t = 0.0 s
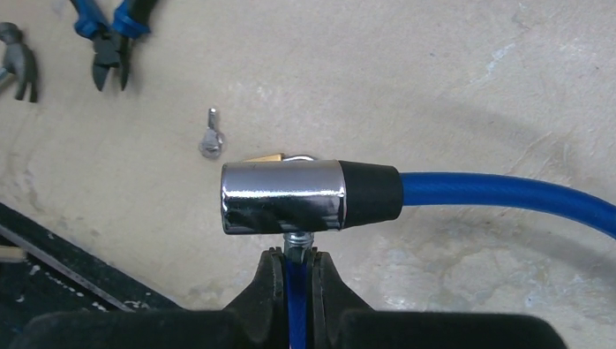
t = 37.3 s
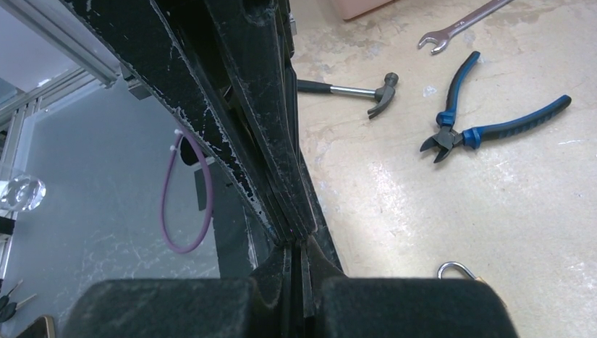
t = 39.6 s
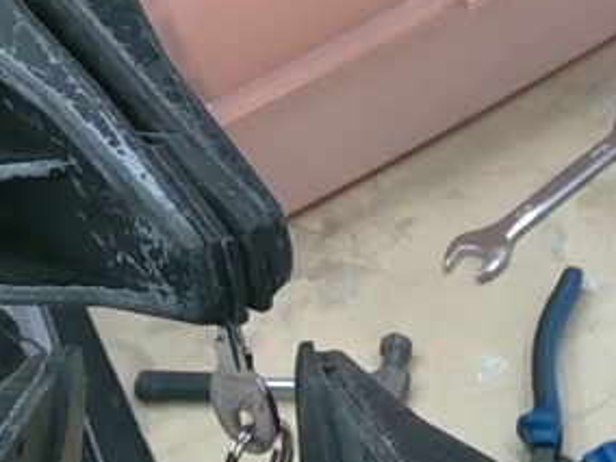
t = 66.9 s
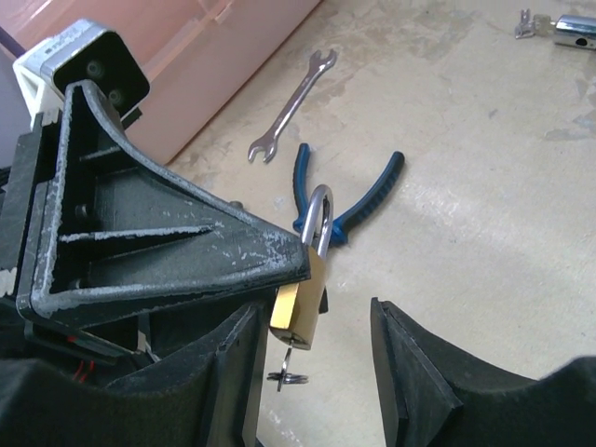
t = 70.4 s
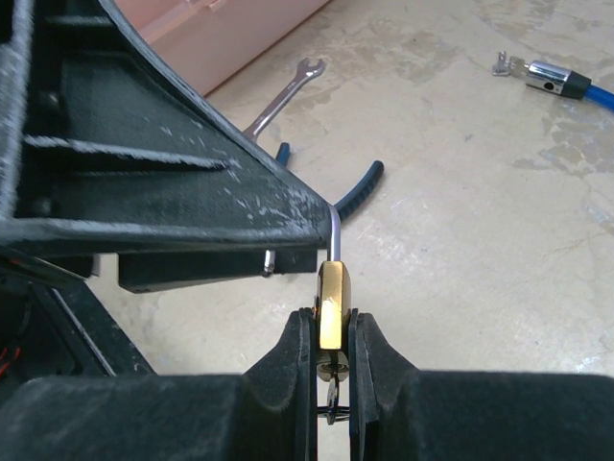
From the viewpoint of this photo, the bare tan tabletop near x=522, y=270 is 338 mm away.
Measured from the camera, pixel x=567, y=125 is 396 mm away.
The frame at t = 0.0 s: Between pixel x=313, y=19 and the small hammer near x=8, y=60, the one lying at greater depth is the small hammer near x=8, y=60.
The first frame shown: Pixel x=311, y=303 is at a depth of 87 mm.
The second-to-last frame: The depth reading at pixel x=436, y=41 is 445 mm.
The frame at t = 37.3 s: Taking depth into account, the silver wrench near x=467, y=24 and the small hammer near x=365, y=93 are 162 mm apart.
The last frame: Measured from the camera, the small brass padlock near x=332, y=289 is 134 mm away.
